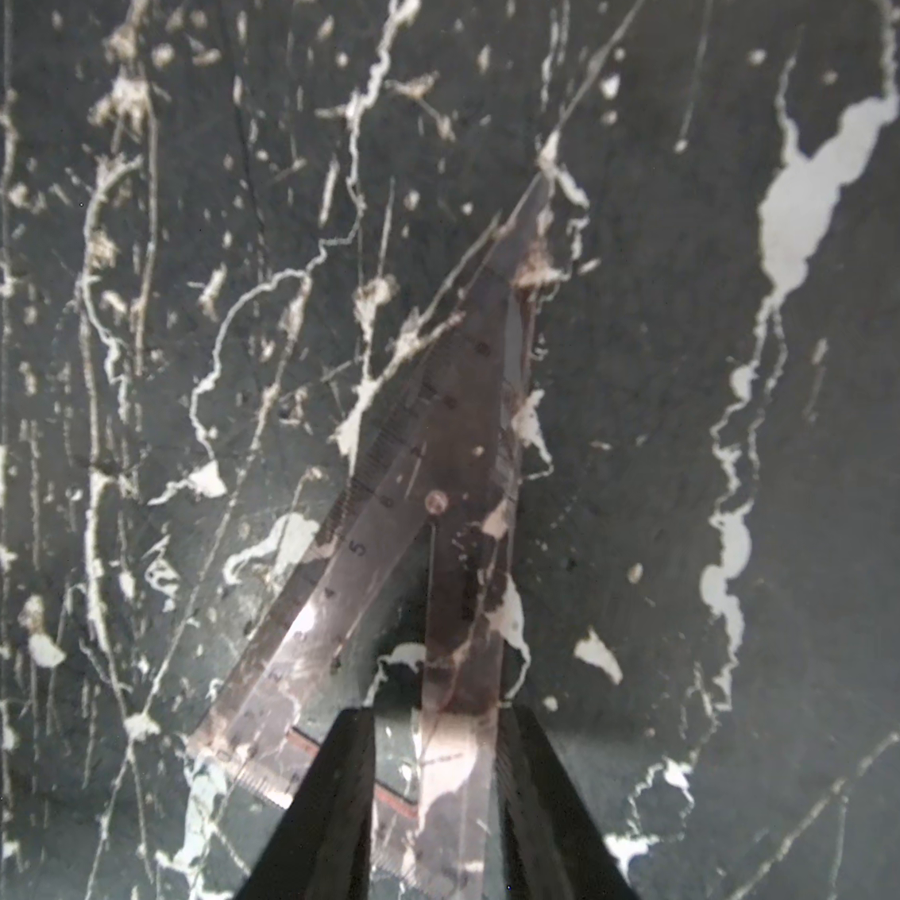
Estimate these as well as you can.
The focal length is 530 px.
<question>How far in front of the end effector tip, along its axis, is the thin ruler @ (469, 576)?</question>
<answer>1.6 cm</answer>
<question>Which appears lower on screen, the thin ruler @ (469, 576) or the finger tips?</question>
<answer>the finger tips</answer>
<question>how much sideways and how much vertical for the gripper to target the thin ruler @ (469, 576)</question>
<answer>0.1 cm to the right / 2.1 cm up</answer>
